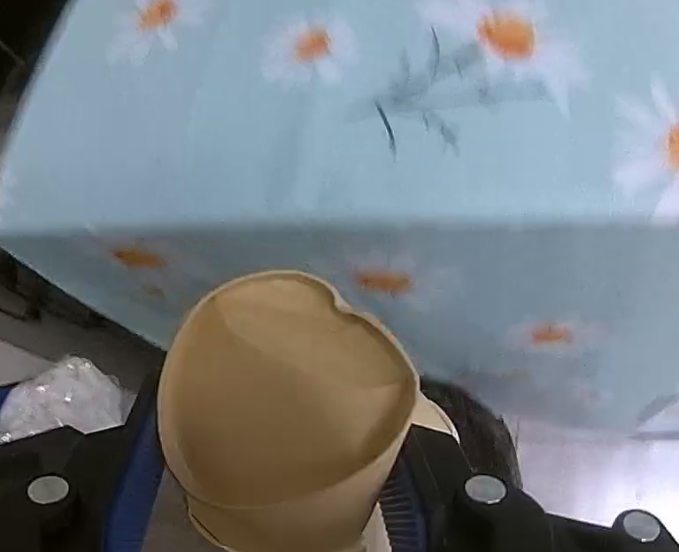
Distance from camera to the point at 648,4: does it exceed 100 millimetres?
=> yep
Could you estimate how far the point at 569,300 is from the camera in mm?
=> roughly 202 millimetres
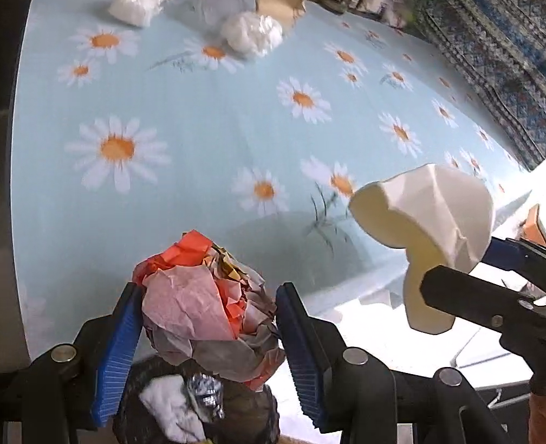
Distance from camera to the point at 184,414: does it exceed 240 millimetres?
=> yep
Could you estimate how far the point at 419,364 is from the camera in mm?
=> roughly 1296 millimetres
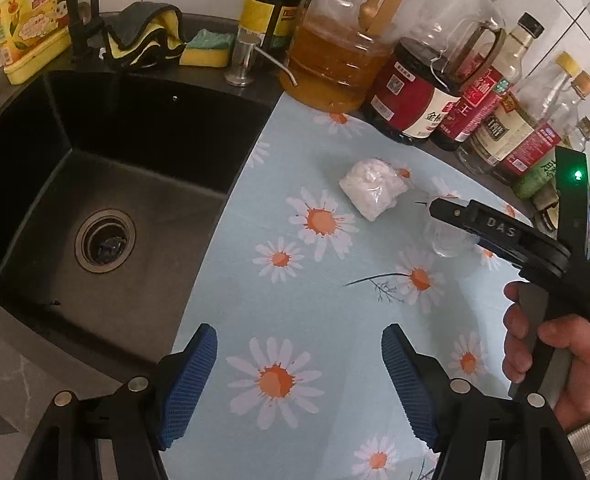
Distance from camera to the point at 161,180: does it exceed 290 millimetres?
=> yep
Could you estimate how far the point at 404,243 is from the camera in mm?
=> roughly 255 millimetres
